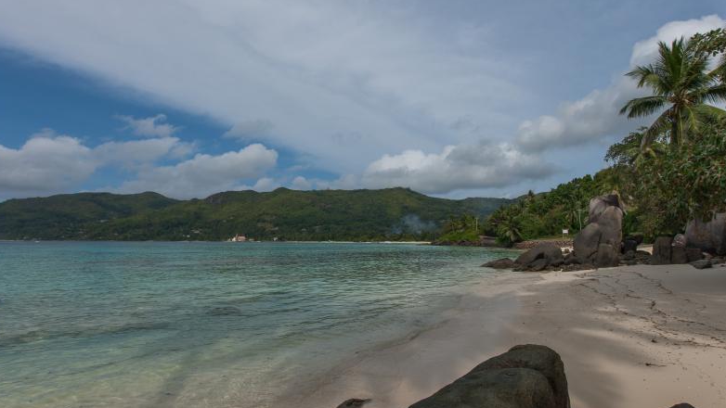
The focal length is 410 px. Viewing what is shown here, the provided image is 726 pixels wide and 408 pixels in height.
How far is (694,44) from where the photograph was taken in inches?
466

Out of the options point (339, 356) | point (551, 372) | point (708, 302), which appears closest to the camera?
point (551, 372)

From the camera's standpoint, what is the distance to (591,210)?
1361 inches

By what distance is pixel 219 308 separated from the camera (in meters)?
14.6

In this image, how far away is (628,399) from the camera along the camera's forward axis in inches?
182

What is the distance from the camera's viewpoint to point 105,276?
2867cm

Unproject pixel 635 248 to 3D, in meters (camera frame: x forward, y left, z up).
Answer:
(30.59, -21.84, -3.54)

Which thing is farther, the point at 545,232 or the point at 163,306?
the point at 545,232

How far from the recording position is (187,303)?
1593 cm

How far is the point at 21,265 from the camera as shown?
41162 millimetres

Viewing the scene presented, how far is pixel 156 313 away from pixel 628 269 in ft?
71.1

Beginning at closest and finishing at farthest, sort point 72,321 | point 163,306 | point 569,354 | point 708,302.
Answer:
1. point 569,354
2. point 708,302
3. point 72,321
4. point 163,306

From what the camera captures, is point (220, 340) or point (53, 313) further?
point (53, 313)

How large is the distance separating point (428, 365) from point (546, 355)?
3000 millimetres

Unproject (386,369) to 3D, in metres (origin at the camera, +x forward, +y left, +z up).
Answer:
(6.91, -0.43, -2.80)

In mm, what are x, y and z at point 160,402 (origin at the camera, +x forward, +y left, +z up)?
(6346, 2921, -2916)

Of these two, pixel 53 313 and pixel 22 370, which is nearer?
pixel 22 370

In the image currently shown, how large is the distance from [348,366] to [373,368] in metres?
0.53

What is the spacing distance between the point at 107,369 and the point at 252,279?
17581 mm

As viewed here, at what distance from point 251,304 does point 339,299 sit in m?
3.18

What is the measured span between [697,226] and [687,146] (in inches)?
624

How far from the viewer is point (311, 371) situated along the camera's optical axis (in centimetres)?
730

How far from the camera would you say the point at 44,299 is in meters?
18.0
